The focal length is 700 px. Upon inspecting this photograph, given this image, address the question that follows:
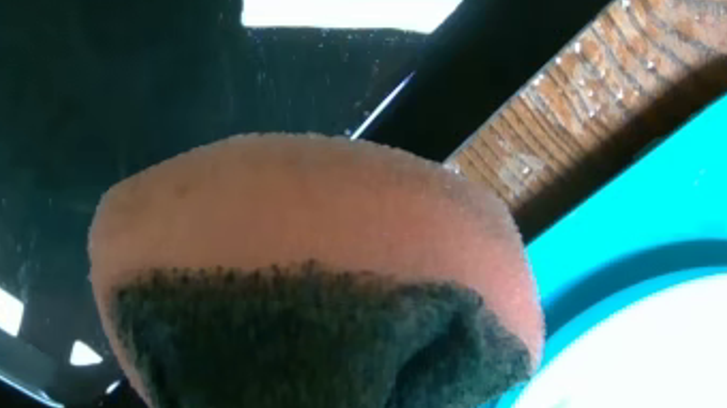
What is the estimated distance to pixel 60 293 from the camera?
23.8 cm

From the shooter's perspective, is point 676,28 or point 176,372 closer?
point 176,372

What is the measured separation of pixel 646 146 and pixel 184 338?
0.744 feet

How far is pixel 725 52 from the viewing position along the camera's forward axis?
0.267 metres

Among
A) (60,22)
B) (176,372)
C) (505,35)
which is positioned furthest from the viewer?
(505,35)

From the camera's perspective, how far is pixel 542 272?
0.286m

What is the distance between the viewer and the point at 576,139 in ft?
0.878

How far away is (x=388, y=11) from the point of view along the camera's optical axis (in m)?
0.225

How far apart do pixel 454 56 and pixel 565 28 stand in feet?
0.125

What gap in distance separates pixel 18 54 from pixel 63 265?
0.245ft

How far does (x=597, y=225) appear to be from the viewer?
28.2cm

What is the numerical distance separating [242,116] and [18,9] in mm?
76

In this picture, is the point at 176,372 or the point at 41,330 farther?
the point at 41,330

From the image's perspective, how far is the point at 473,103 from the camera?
8.48 inches

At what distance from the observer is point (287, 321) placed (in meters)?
0.066

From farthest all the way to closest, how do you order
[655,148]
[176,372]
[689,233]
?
[689,233], [655,148], [176,372]

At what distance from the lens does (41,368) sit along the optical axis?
0.815ft

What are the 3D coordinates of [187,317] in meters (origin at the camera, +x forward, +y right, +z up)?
(0.067, -0.017, -0.011)

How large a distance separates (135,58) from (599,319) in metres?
0.204

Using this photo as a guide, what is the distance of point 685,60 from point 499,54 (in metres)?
0.085

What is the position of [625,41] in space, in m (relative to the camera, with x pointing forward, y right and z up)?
(0.255, 0.091, 0.057)

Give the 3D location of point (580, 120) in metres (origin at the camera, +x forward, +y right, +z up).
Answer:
(0.265, 0.078, 0.030)

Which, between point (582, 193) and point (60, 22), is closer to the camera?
point (60, 22)
